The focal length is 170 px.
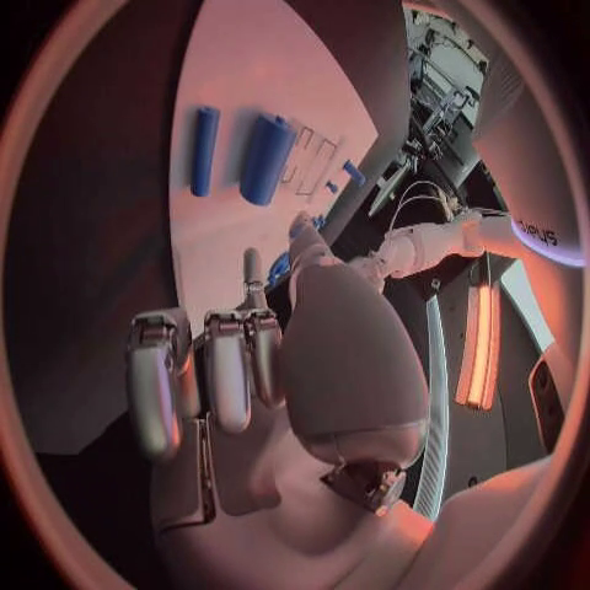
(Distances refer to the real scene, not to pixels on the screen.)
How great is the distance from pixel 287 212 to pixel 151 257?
0.187 meters

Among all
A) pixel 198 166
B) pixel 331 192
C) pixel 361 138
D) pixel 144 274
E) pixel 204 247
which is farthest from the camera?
pixel 331 192

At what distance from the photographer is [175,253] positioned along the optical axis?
0.132 m

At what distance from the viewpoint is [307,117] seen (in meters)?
0.133

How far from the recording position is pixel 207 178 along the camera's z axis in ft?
0.305

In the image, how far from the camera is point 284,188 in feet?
0.640

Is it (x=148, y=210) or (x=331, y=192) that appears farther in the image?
(x=331, y=192)

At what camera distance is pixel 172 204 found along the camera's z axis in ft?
0.331

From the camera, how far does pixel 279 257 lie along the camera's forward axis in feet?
1.180

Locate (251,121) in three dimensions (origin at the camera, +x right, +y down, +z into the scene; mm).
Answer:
(-31, -107, 100)

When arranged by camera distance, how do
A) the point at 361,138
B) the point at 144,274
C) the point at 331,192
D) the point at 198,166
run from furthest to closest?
the point at 331,192 → the point at 361,138 → the point at 144,274 → the point at 198,166

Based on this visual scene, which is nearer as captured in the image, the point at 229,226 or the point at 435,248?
the point at 229,226

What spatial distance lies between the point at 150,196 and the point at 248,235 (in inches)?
5.17

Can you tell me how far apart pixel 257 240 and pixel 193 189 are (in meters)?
0.140

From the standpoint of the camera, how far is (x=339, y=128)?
0.584ft

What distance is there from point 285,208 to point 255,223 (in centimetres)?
5.6

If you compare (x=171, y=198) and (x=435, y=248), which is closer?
(x=171, y=198)

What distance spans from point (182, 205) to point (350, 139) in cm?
25.7

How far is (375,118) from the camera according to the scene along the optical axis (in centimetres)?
22.3

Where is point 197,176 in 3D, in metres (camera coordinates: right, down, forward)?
(-0.062, -0.061, 0.088)

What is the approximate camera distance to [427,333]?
6.314ft

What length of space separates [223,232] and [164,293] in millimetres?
84

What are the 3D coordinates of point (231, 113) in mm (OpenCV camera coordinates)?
(-42, -101, 86)
